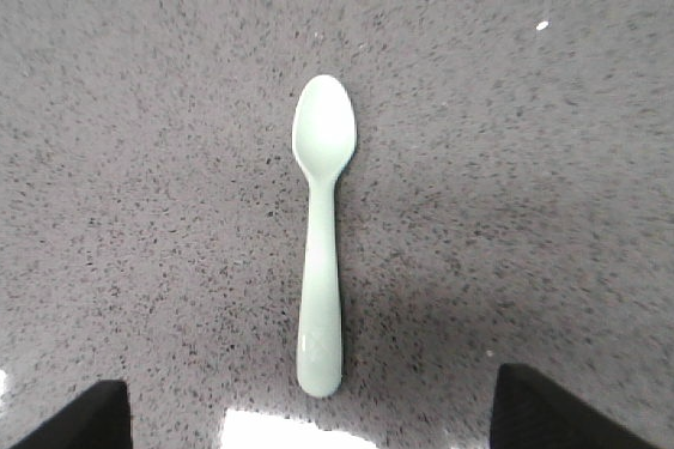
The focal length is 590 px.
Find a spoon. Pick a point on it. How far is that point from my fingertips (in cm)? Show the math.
Where the fingertips would meet: at (310, 409), depth ≈ 12.0 cm
Spoon: at (323, 122), depth ≈ 29.9 cm
Forward = object depth − fingertip depth = 29.9 − 12.0 = 17.9 cm
Right of the fingertips ≈ 0.7 cm
Down from the fingertips ≈ -10.1 cm
Distance = √(forward² + right² + down²) = √(17.9² + 0.7² + (-10.1)²) = 20.6 cm
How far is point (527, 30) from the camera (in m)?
0.30
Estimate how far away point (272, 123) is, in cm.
31.6
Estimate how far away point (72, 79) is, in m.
0.34
